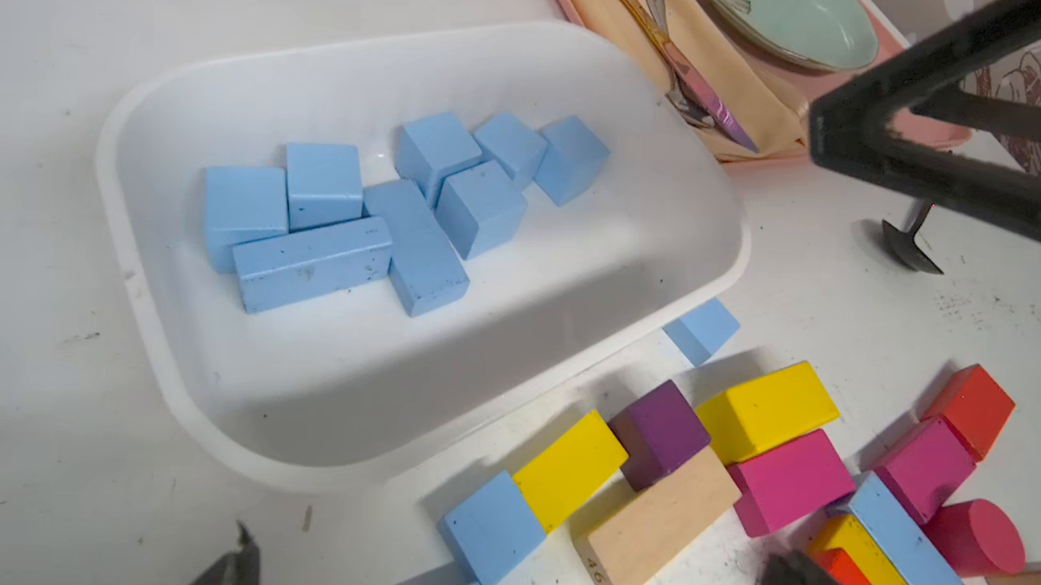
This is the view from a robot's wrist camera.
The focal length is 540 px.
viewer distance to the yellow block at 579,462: 22 centimetres
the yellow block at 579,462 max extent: 5 centimetres
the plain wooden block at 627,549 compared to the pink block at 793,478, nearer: the plain wooden block
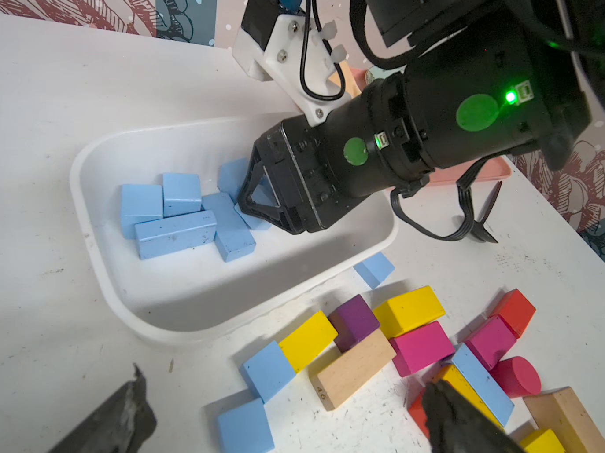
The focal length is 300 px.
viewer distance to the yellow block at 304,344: 23 centimetres
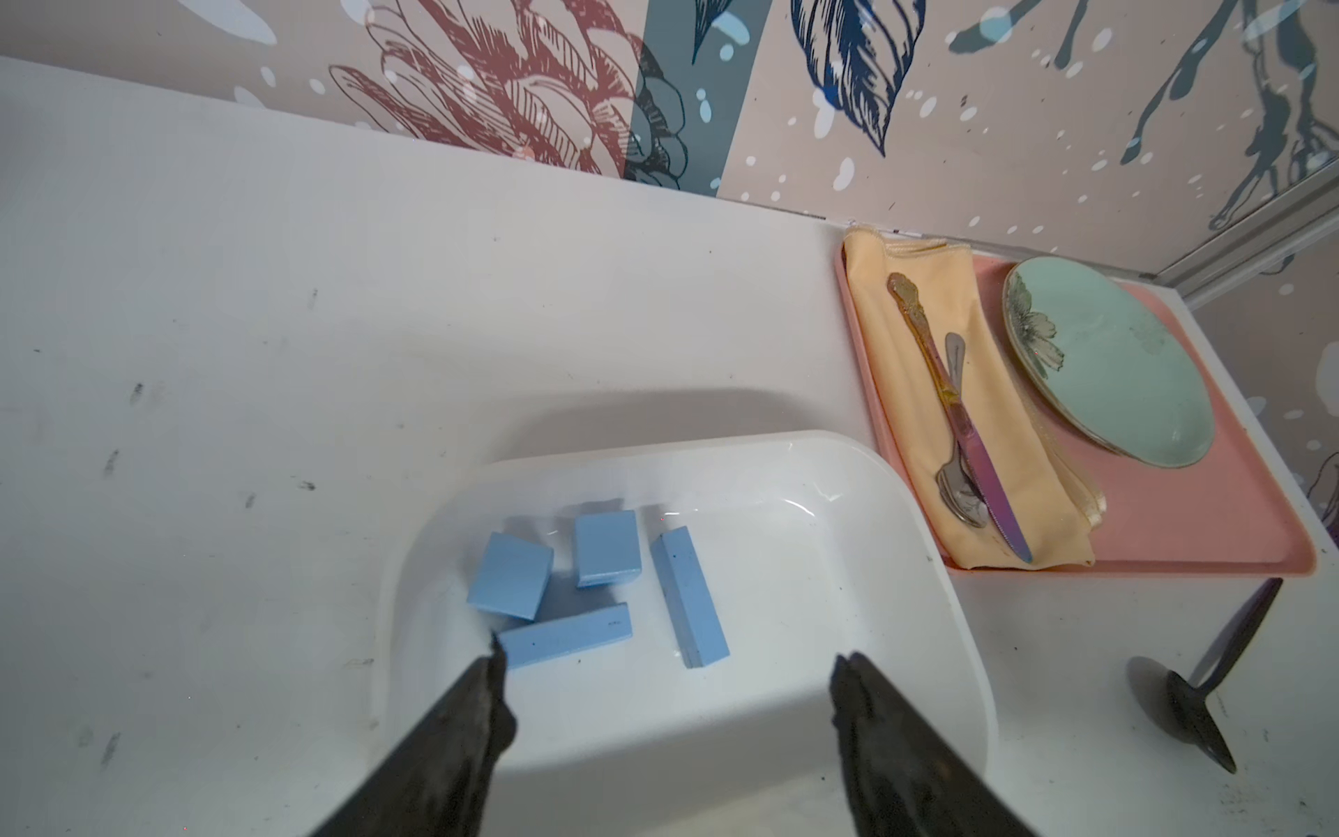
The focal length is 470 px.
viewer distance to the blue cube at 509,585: 21 centimetres
